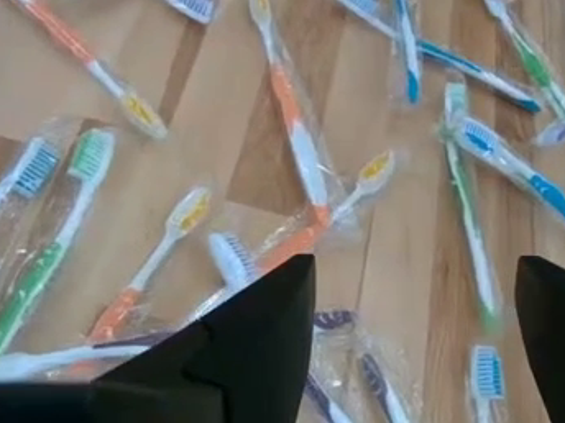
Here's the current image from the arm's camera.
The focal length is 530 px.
Is the separation between the scattered toothbrushes near 296,135 and the camera under 50 centimetres?
Yep

Is the separation between point 429,302 and the camera under 20 centimetres?
Nope

Is the separation between point 473,422 and the camera under 20 centimetres?
Nope

Is the separation between point 434,163 and the camera under 20 centimetres?
Nope

Is the separation between point 418,235 and the camera under 80 centimetres?
Yep

